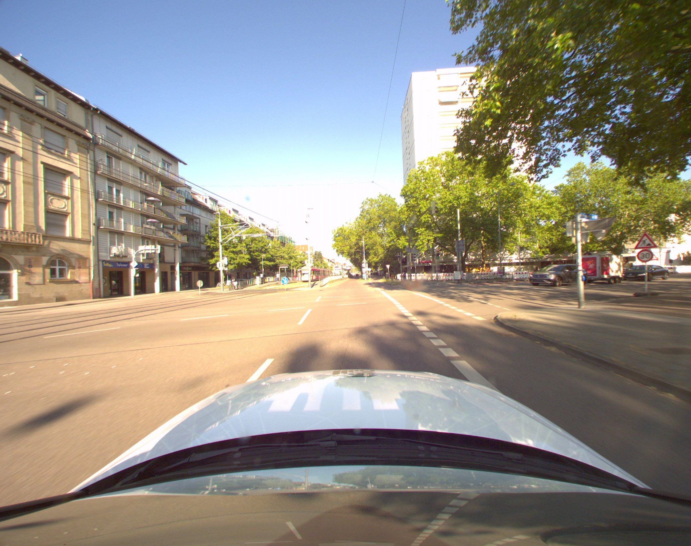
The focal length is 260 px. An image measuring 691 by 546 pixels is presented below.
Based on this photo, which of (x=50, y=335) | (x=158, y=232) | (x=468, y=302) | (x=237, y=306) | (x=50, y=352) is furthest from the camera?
(x=158, y=232)

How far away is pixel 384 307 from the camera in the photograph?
33.8 ft

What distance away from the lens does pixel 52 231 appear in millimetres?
22137

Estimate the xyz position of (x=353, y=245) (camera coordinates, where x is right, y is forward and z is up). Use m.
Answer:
(0.87, 73.76, 7.41)

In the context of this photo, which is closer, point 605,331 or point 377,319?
point 605,331

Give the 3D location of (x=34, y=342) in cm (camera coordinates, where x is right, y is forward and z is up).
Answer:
(-752, 617, -168)

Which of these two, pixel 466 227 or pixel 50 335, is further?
pixel 466 227

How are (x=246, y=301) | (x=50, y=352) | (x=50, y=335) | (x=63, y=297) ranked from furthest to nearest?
(x=63, y=297)
(x=246, y=301)
(x=50, y=335)
(x=50, y=352)

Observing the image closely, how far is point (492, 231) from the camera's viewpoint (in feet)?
109

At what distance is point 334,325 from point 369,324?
3.18 feet

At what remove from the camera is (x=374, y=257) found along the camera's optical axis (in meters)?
67.8

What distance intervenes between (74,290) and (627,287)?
4364 centimetres

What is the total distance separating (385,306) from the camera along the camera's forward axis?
10703 millimetres

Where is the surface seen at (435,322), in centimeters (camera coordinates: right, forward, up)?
(244, 743, -145)

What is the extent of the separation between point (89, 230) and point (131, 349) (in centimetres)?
2906

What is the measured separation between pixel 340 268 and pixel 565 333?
192 feet

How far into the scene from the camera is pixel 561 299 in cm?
1189

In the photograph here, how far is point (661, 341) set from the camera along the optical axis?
460 centimetres

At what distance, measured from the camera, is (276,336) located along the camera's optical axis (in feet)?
20.0

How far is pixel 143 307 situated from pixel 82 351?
10347 mm

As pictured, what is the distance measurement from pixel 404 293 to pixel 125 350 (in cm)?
1342

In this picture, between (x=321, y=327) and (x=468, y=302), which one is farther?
(x=468, y=302)

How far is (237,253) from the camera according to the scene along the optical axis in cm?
4833
